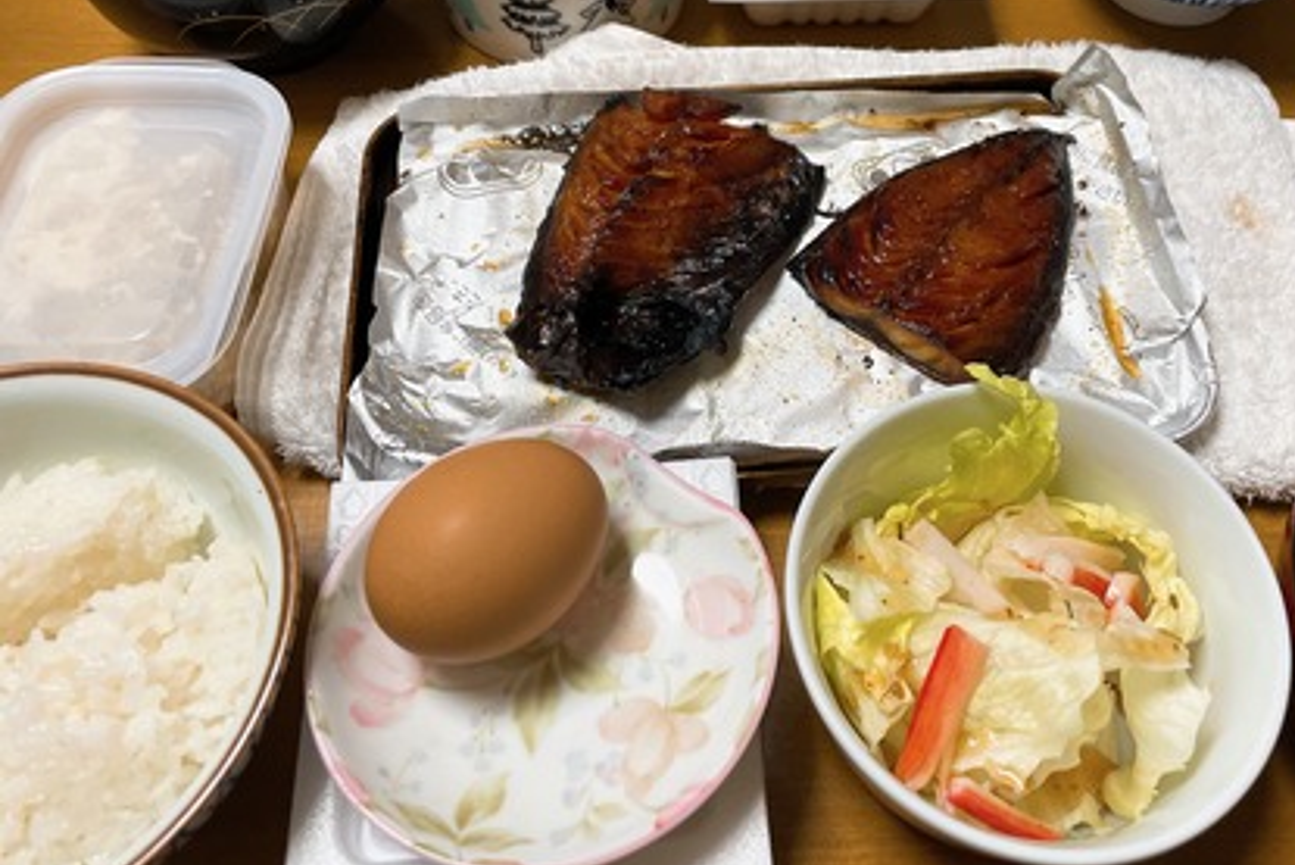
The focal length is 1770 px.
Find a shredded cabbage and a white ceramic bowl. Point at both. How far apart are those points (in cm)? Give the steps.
Shredded cabbage: pixel (1034, 622), depth ≈ 40.6 cm
White ceramic bowl: pixel (1103, 479), depth ≈ 43.0 cm
Difference across the image ≈ 3.7 cm
Depth difference = 43.0 − 40.6 = 2.4 cm
Total distance = √(difference across the image² + depth difference²) = √(3.7² + 2.4²) = 4.4 cm
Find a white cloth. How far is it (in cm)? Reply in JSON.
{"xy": [1212, 151], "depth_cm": 54.2}
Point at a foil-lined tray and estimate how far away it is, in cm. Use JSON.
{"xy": [781, 341], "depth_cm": 49.0}
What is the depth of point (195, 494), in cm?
42.3
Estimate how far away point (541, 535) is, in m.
0.399
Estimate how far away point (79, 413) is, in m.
0.422
